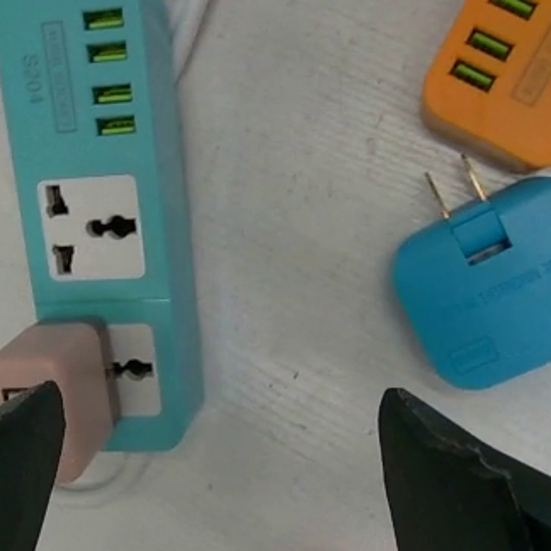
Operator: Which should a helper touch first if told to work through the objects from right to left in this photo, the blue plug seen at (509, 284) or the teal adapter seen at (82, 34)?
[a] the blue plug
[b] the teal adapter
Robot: a
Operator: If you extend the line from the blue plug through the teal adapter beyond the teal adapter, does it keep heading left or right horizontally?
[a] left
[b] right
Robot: a
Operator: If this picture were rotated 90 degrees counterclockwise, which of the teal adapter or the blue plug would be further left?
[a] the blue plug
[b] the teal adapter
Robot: b
